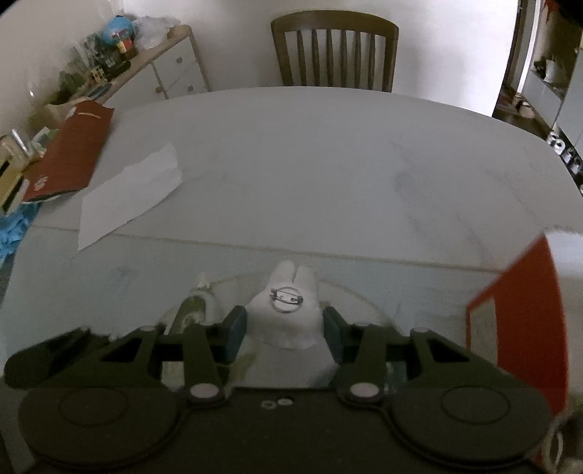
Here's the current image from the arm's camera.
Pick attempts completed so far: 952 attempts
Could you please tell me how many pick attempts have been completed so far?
So far, 952 pick attempts have been completed.
How far is the metal pin clasp at x=286, y=301 from where the picture was taken? I need it in millimetres.
143 mm
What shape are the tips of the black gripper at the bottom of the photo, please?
The gripper's tips are narrow and roughly rectangular, with rounded edges.
Nearer to camera: the white plush rabbit brooch at x=288, y=321, or the spot at pixel x=261, y=219?
The white plush rabbit brooch at x=288, y=321
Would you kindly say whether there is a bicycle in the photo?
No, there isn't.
Find the distance between the spot at pixel x=399, y=148 and the camera. I need it in millimetres.
287 mm
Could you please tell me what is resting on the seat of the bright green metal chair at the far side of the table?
The chair is actually brown and slatted.
